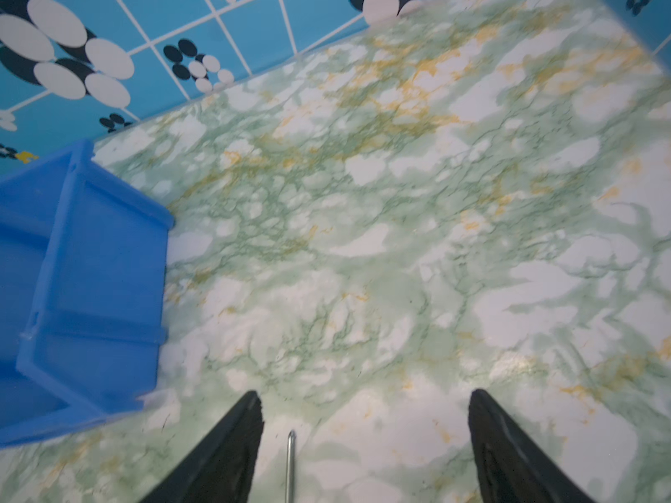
Find the distance between the screwdriver at pixel (291, 461) and the camera.
A. 71.6 centimeters B. 41.2 centimeters C. 13.6 centimeters D. 23.7 centimeters

D

Find the distance between the bin at pixel (48, 279) and the camera.
A. 11.8 centimeters B. 85.2 centimeters C. 44.1 centimeters D. 22.8 centimeters

D

Find the distance between the point at (600, 40) and the camera.
A. 53.8 centimeters B. 28.4 centimeters

B

Find the distance between the point at (598, 242) and the camera.
A. 34.7 centimeters B. 8.7 centimeters C. 13.8 centimeters D. 21.9 centimeters

D

Find the distance between the point at (562, 108) and the camera.
A. 18.9 centimeters B. 27.0 centimeters C. 13.2 centimeters

B

Find the distance between the point at (176, 296) and the camera.
A. 18.2 centimeters B. 10.1 centimeters C. 32.9 centimeters D. 59.4 centimeters

C

